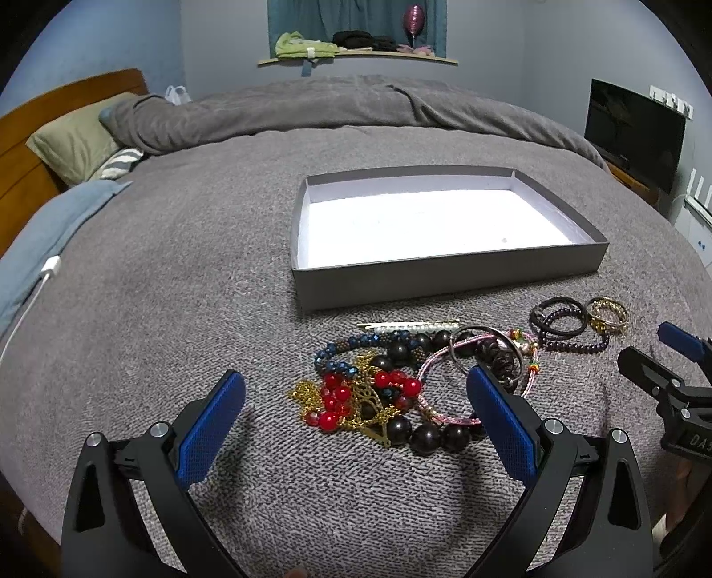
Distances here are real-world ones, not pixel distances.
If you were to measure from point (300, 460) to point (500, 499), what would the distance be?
0.099 metres

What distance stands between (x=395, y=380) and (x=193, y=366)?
0.126 m

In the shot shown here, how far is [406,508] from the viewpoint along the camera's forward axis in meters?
0.094

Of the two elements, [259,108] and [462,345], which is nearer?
[462,345]

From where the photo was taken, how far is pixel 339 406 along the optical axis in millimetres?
126

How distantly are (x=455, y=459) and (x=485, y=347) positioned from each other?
71 mm

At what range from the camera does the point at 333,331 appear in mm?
178

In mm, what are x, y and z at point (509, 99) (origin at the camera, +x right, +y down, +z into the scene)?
(1413, -1785, 1752)

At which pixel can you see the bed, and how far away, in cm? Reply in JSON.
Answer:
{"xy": [178, 289], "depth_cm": 21.6}

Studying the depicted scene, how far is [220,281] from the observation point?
22.1 centimetres

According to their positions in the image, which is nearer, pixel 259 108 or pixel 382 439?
pixel 382 439

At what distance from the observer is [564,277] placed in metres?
0.198

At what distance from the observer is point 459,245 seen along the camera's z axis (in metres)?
0.242

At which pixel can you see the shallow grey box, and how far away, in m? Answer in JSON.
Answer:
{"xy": [445, 274], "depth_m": 0.176}

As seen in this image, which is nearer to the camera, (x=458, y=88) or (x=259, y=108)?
(x=259, y=108)

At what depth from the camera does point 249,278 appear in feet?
0.730

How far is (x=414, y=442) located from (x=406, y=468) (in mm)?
13

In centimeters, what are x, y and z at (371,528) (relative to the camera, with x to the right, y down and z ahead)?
(0.7, 10.5, 8.9)

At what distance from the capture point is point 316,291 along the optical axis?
0.177m
